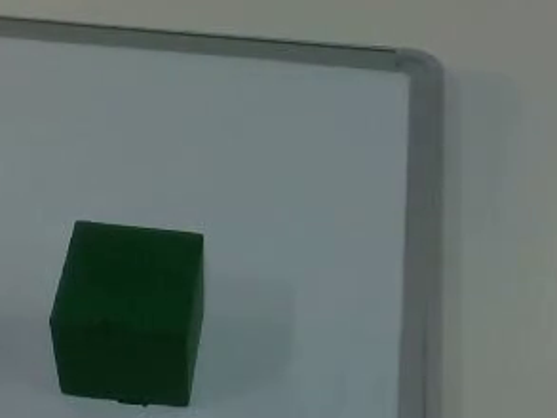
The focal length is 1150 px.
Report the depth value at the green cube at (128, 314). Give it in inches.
16.1 in.
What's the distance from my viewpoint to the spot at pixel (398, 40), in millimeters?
603 mm.
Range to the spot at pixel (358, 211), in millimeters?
514 mm.
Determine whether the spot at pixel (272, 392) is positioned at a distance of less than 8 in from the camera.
No.
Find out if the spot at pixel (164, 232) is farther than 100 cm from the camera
No.
